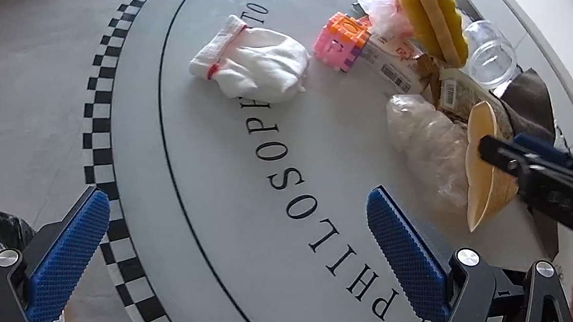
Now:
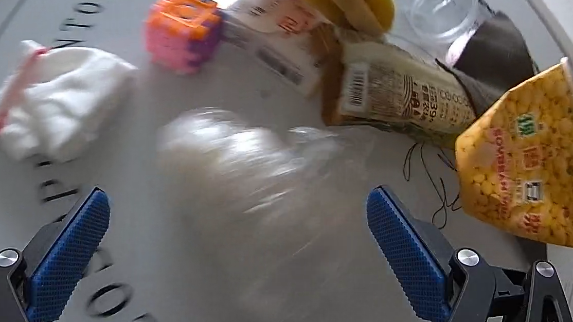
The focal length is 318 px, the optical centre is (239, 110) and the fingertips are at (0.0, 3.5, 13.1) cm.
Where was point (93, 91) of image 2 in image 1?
[298, 61]
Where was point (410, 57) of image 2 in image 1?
[476, 84]
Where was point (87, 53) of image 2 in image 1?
[282, 37]
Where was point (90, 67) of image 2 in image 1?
[290, 46]
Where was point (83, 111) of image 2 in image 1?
[297, 71]
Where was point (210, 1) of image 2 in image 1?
[361, 25]
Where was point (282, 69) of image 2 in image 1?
[397, 81]
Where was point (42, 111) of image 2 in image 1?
[263, 64]
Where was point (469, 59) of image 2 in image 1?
[509, 96]
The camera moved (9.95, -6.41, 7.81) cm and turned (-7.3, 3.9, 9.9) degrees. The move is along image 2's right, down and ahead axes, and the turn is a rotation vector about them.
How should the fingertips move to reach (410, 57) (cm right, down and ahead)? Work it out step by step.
Same point in image 1: (476, 84)
Lens distortion: too large to triangulate
Depth by eye ≈ 18.2 cm
Right of the camera ≈ 11.0 cm
Down from the camera ≈ -3.5 cm
From the fingertips = (right, down, depth) - fingertips = (11.0, -3.5, 18.2) - (0.0, 3.5, 13.1) = (11.0, -7.0, 5.1) cm
Would closing now pinch that exact spot? no
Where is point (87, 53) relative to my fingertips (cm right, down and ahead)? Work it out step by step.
Same point in image 1: (282, 37)
Lens distortion: too large to triangulate
Depth by eye ≈ 17.6 cm
Right of the camera ≈ -9.3 cm
Down from the camera ≈ -3.5 cm
From the fingertips = (right, down, depth) - fingertips = (-9.3, -3.5, 17.6) - (0.0, 3.5, 13.1) = (-9.3, -7.0, 4.5) cm
Would closing now pinch that exact spot? no
